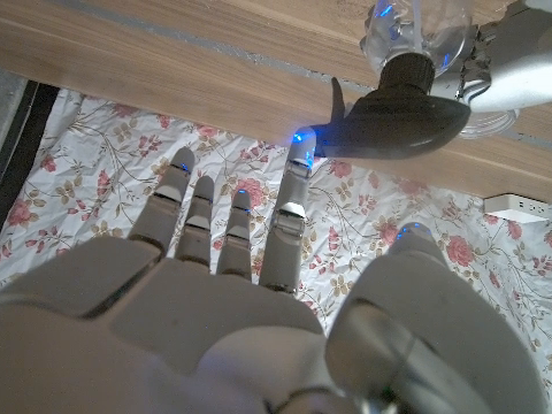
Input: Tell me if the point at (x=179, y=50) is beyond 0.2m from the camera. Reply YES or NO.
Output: YES.
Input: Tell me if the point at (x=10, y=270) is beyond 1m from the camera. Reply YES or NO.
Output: NO.
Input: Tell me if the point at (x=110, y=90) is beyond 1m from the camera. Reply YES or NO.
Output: NO.
